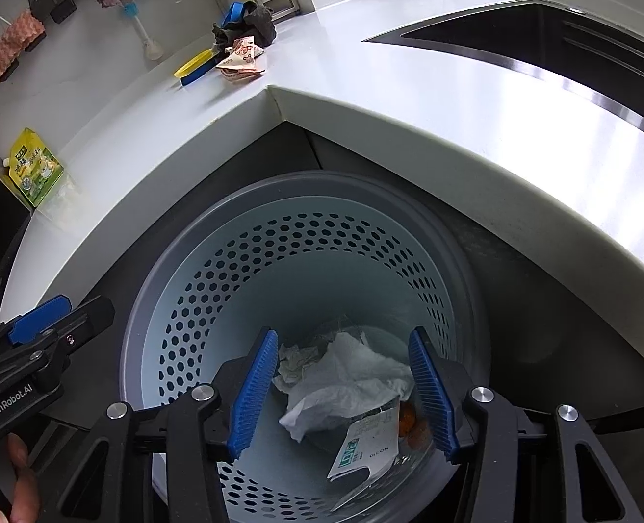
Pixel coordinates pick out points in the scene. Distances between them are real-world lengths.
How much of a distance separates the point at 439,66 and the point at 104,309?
0.792ft

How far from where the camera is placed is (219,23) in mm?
304

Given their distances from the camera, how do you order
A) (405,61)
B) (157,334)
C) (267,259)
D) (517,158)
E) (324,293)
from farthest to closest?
(324,293), (267,259), (157,334), (405,61), (517,158)

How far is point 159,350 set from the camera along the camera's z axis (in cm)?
23.2

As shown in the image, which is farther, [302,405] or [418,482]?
[302,405]

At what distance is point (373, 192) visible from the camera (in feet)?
0.63

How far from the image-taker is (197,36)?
544mm

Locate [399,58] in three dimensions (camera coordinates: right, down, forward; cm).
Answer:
(5.1, -14.3, 17.0)

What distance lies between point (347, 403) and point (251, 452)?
4.46 inches

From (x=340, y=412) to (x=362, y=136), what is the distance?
26.7 centimetres

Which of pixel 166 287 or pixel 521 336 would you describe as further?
pixel 166 287

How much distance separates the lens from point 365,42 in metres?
0.21

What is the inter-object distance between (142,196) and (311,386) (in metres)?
0.26

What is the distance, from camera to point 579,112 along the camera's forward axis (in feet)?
0.31

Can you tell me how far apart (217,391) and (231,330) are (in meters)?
0.25

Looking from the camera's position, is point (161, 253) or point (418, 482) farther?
point (161, 253)

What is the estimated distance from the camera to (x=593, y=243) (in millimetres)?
69

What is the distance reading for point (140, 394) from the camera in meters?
0.19

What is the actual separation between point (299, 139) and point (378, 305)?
0.19 meters

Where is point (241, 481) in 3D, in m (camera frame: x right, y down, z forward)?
(-0.070, 0.178, 0.192)

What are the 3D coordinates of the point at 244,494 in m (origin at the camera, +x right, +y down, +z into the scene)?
(-0.061, 0.171, 0.168)

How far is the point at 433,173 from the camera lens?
12.8cm

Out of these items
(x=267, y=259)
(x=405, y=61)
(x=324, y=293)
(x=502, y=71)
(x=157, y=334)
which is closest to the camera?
(x=502, y=71)
